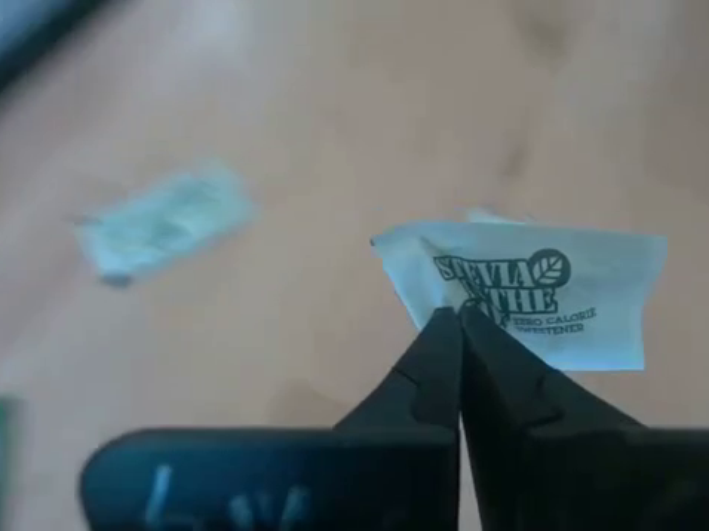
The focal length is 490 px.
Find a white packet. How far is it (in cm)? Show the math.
Location: (559, 281)
Edge pixels: (394, 283), (642, 306)
Size in pixels = √((642 - 394)² + (306 - 283)²) = 249 px
Real size ≈ 6.0 cm
Distance from the camera = focal length · real size / size in pixels = 490 · 6.0 / 249 = 11.8 cm
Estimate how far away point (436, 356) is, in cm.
7.9
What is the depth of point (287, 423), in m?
0.160
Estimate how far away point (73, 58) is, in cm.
24.1
